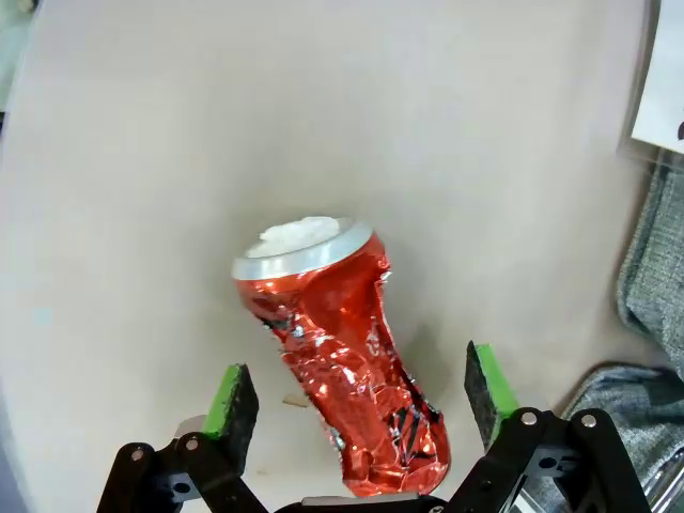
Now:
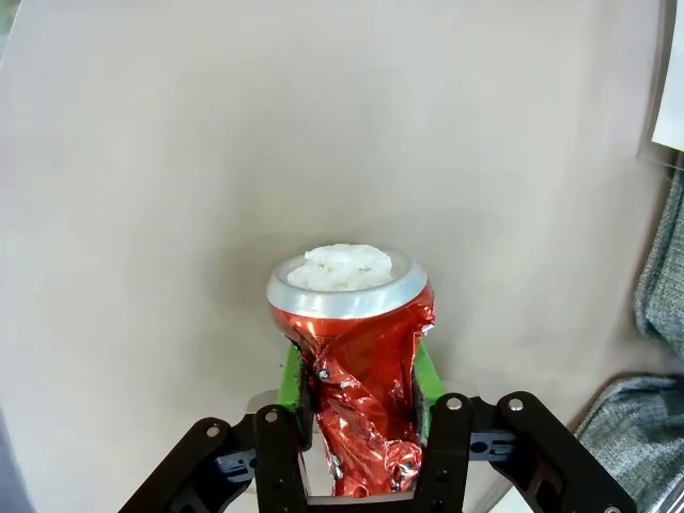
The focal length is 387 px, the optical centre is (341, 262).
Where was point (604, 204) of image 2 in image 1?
[584, 197]
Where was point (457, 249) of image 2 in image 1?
[443, 236]
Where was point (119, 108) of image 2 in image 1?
[126, 100]
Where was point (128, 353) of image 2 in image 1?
[128, 334]
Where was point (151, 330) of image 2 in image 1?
[151, 312]
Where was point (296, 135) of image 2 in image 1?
[293, 127]
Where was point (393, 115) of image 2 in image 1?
[383, 111]
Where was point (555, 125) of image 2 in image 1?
[536, 121]
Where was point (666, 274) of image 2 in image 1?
[645, 263]
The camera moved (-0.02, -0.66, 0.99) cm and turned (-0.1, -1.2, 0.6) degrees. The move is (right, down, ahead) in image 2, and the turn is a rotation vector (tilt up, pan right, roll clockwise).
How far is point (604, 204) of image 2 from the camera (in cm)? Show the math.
Match in image 1: (584, 197)
Lens distortion: too large to triangulate
Depth ≈ 15.3 cm
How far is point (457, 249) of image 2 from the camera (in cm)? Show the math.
Match in image 1: (443, 236)
Lens distortion: small
Without the rotation = (443, 236) rotated by (0.1, 1.2, -0.6) degrees = (451, 234)
Parallax in y = 234 - 249 = -15 px
Pixels from centre = 234 - 262 = -28 px
Depth = (focal length * move down - pixels from centre * move ahead) / parallax = (387 * (-0.66) - (-28) * 0.99) / (-15) = (-255.42 - (-27.72)) / (-15) = -227.7 / (-15) = 15.2 cm
